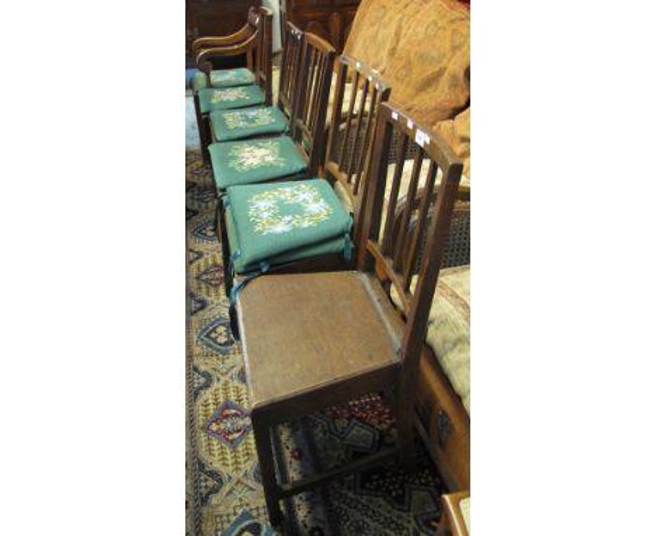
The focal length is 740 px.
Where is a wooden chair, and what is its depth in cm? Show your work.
Location: (347, 319)
Endpoints: (271, 521), (435, 138)
Size in pixels = √((435 − 271)² + (521 − 138)²) = 417 px
True size ≈ 104.6 cm
Distance from the camera = focal length × true size ÷ size in pixels = 740 × 104.6 ÷ 417 = 185.6 cm
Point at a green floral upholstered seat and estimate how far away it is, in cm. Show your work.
Location: (285, 223)
Endpoints: (226, 228), (350, 218)
Size in pixels = √((350 − 226)² + (228 − 218)²) = 124 px
True size ≈ 36.3 cm
Distance from the camera = focal length × true size ÷ size in pixels = 740 × 36.3 ÷ 124 = 216.6 cm
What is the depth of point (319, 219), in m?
2.184
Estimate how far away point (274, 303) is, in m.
1.987
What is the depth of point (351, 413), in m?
2.334
